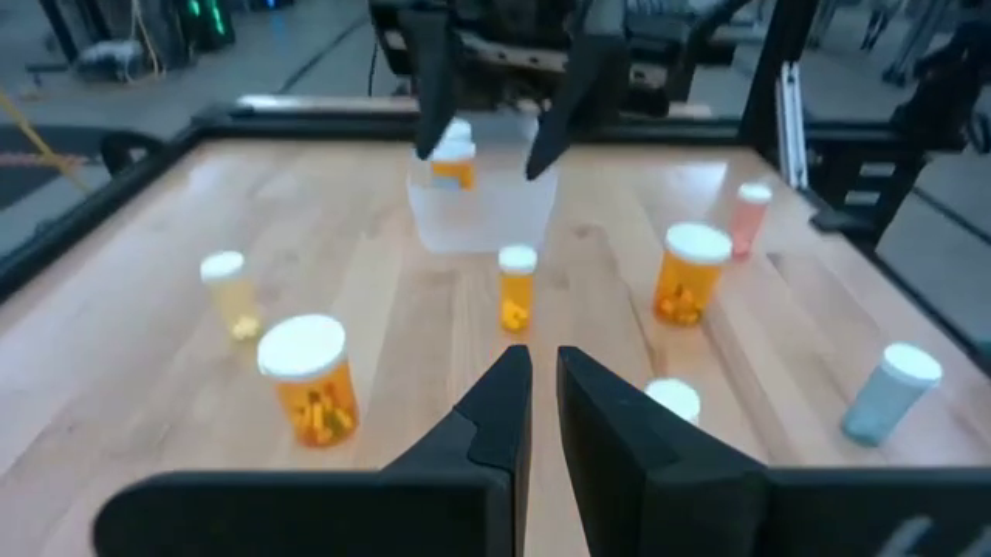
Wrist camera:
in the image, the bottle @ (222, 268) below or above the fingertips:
above
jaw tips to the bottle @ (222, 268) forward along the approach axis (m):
0.209
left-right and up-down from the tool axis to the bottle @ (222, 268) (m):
0.190 left, then 0.045 down
